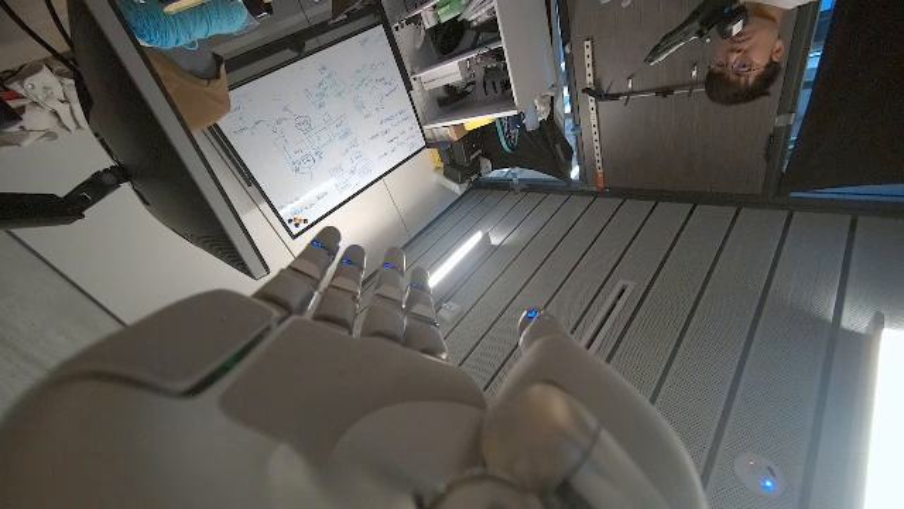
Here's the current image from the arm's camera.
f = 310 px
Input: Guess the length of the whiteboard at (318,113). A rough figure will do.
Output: 107 cm.
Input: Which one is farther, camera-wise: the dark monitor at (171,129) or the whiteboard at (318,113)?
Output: The whiteboard.
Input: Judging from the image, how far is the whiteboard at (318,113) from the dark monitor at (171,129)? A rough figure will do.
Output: 161 cm.
